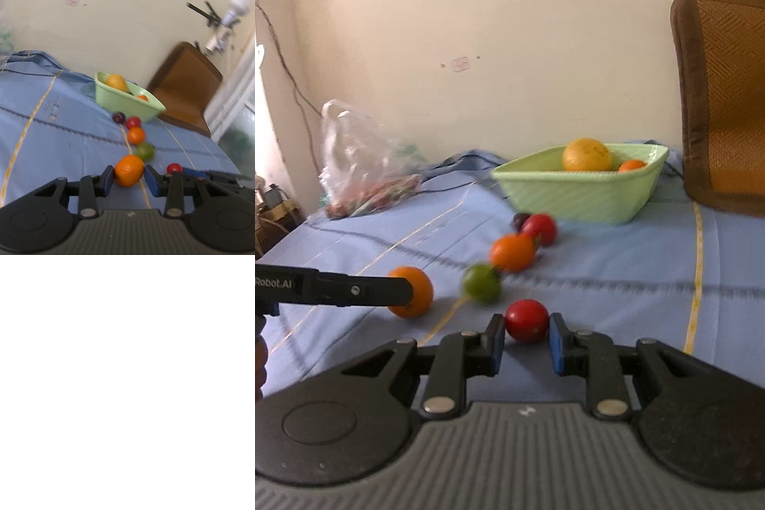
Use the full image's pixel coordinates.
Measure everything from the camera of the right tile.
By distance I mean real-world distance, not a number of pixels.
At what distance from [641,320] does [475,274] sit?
0.111 meters

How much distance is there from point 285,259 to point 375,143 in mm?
274

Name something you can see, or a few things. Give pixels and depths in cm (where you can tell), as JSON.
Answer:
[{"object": "small orange fruit", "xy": [632, 166]}, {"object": "small round red fruit", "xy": [526, 320], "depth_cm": 14.1}, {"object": "clear plastic bag", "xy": [363, 165]}, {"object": "big yellow-orange fruit", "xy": [587, 154], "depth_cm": 33.9}]

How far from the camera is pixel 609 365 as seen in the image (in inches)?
2.96

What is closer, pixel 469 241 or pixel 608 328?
pixel 608 328

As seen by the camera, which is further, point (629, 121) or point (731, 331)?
point (629, 121)

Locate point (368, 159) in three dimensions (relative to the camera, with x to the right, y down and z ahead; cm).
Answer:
(-26.9, -17.9, 49.1)

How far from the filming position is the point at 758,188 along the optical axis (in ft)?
0.818

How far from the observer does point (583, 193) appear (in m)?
0.253

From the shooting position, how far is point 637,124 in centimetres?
36.6

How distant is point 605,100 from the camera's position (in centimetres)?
36.8

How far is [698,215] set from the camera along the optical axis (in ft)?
0.807

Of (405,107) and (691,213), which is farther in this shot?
(405,107)

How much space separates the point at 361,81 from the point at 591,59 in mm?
522

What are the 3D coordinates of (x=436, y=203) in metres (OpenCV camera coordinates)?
(-0.112, -0.078, 0.436)

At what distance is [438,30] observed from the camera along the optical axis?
404mm

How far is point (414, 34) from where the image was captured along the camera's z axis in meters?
0.425

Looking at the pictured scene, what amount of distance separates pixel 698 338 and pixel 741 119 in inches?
12.83
